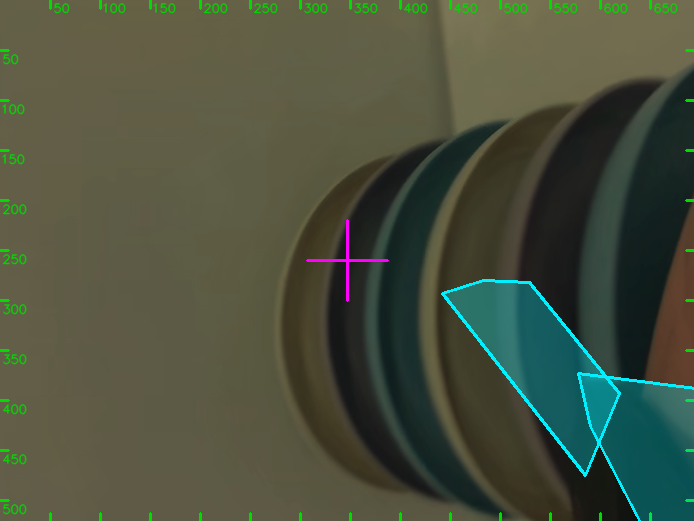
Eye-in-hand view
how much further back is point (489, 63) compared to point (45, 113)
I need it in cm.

Approximately 16.5 cm

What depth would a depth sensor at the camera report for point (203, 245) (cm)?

Approximately 37.8 cm

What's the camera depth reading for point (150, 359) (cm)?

Approximately 35.5 cm

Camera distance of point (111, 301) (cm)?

Approximately 34.3 cm

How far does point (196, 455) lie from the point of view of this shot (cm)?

Approximately 36.6 cm

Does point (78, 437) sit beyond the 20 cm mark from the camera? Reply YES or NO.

YES

